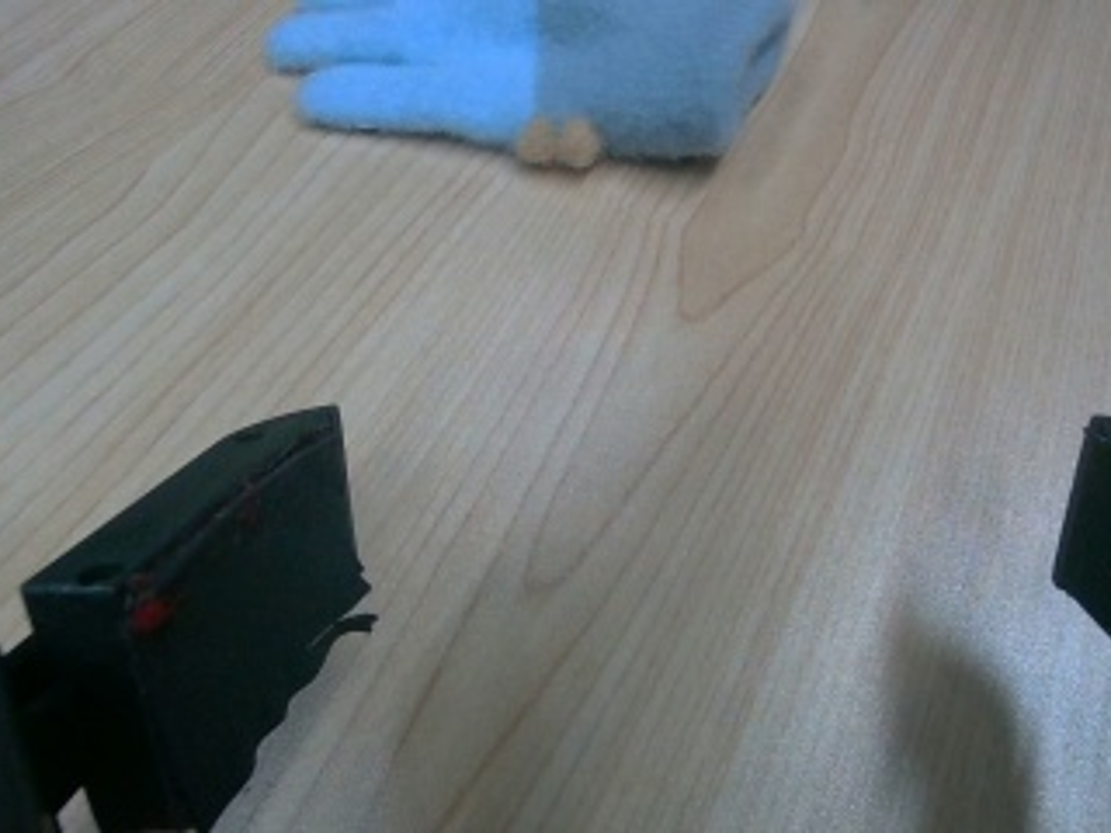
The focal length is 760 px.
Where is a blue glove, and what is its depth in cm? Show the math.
Position in the image: (571, 81)
Endpoints: (303, 83), (765, 83)
Size in the image = 765 - 303 = 462 px
Physical size ≈ 10.9 cm
Depth = focal length · physical size / size in the image = 760 · 10.9 / 462 = 17.9 cm
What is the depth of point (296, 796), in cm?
9.8
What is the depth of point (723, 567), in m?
0.115
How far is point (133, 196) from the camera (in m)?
0.166
